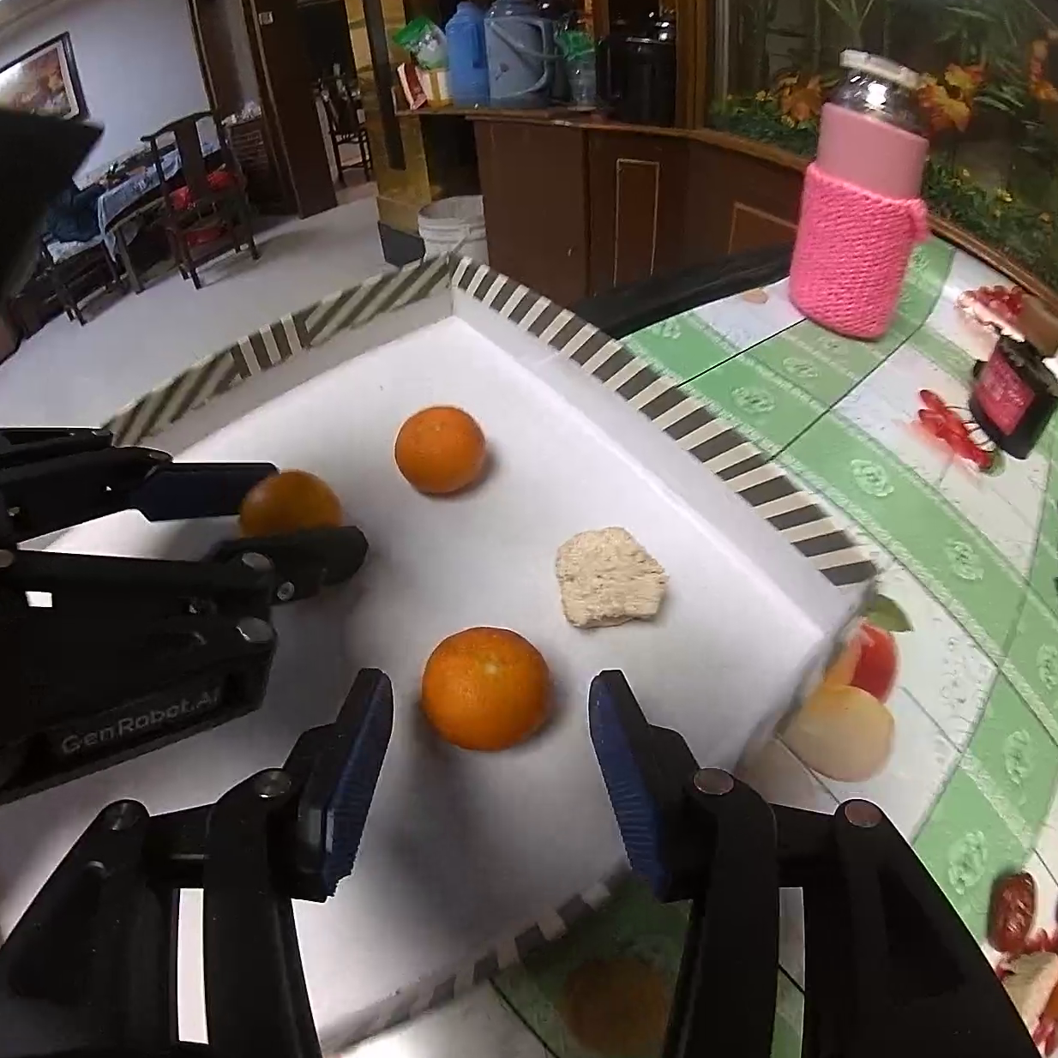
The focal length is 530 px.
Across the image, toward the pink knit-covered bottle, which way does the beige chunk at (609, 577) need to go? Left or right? right
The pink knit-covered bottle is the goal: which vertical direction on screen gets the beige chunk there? up
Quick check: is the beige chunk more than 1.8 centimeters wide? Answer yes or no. Yes
